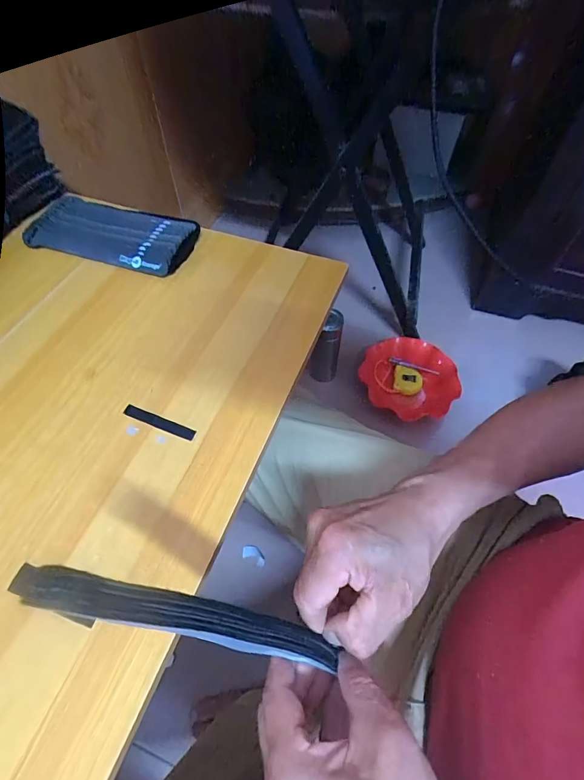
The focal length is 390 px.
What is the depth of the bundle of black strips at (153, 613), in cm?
20.9
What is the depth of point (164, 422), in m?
0.35
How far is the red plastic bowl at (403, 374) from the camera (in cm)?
93.3
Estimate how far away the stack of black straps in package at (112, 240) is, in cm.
47.5
